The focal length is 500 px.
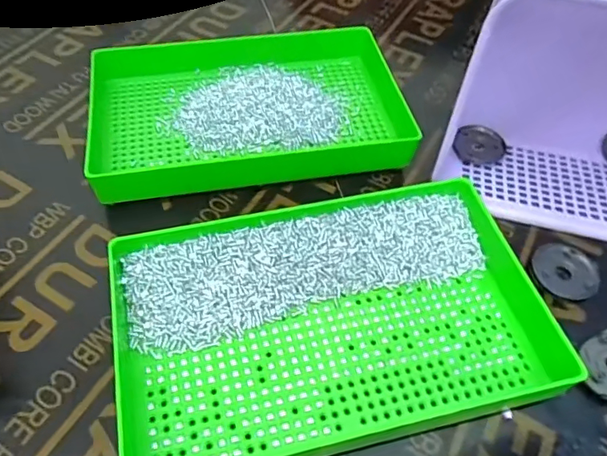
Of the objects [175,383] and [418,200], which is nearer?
[175,383]

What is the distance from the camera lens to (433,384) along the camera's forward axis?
0.293 meters

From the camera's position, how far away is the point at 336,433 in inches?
10.79

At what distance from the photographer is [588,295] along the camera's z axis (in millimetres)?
341

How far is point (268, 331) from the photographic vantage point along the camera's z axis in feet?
1.000

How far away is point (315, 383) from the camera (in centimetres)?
28.9

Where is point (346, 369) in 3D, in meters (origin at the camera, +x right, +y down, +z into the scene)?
(0.025, 0.082, 0.294)

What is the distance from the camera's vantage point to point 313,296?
0.317 metres

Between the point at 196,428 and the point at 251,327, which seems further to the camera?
the point at 251,327

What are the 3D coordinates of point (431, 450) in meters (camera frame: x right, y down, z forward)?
(0.071, 0.124, 0.283)

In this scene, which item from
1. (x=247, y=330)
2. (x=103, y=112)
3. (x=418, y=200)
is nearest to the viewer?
(x=247, y=330)

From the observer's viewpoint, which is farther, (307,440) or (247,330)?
(247,330)

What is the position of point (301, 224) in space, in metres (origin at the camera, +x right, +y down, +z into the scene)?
(-0.001, -0.002, 0.332)

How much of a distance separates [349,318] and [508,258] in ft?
0.348

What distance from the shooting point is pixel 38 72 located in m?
0.455

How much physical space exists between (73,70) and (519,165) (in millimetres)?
402

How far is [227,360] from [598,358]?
22.3cm

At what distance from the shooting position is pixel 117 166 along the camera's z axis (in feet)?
1.241

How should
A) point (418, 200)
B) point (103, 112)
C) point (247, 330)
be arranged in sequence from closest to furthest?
point (247, 330)
point (418, 200)
point (103, 112)

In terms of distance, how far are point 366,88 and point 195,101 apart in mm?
151

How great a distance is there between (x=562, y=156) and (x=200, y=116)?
0.298m

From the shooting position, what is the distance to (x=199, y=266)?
1.028 ft

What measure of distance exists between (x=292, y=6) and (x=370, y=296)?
1.186ft
